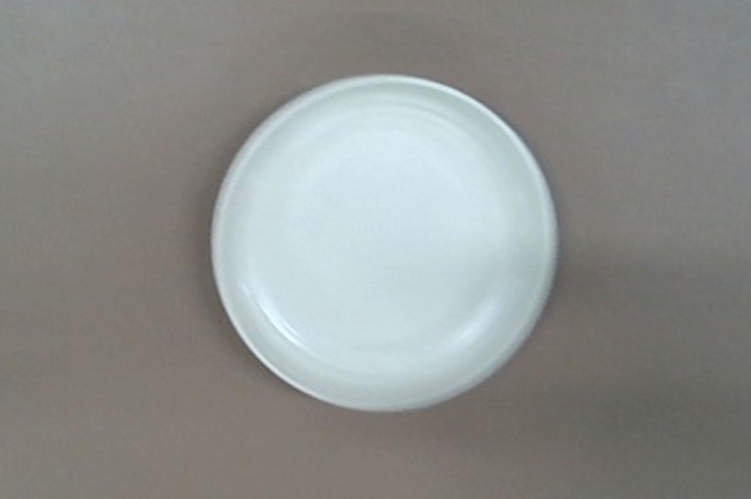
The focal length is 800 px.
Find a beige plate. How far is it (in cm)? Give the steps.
Pixel: (382, 244)
Edge pixels: (211, 243), (558, 243)
Size in pixels = 558 - 211 = 347 px
Real size ≈ 20.3 cm
Distance = focal length · real size / size in pixels = 800 · 20.3 / 347 = 46.8 cm
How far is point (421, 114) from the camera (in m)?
0.461
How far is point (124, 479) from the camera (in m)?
0.535
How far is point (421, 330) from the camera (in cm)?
49.9
